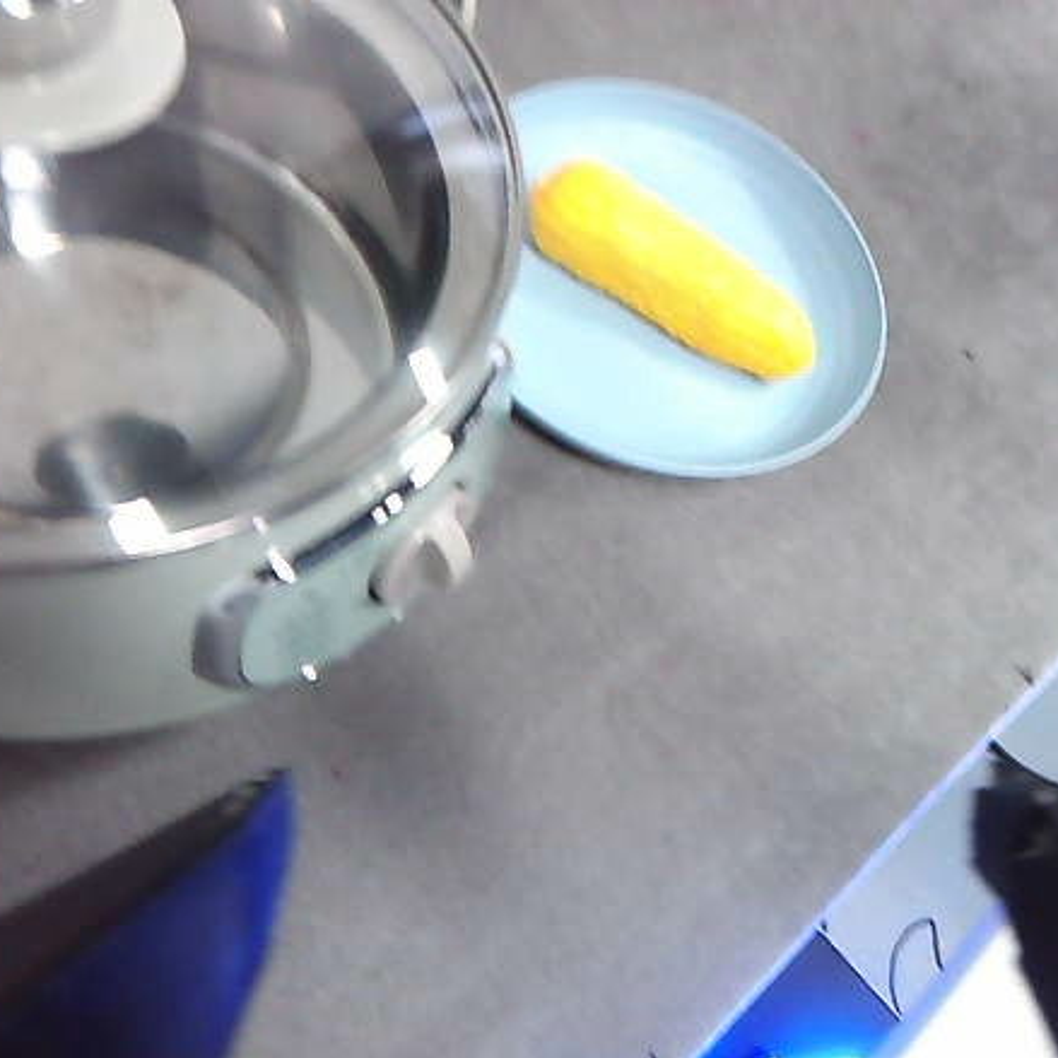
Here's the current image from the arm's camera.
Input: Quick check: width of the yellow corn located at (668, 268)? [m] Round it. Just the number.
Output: 0.04
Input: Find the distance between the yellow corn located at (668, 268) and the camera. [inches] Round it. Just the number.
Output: 17
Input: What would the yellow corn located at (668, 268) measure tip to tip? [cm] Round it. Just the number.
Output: 13
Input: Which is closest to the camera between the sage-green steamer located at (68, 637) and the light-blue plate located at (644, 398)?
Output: sage-green steamer
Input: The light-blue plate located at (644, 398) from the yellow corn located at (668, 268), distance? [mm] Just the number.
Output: 53
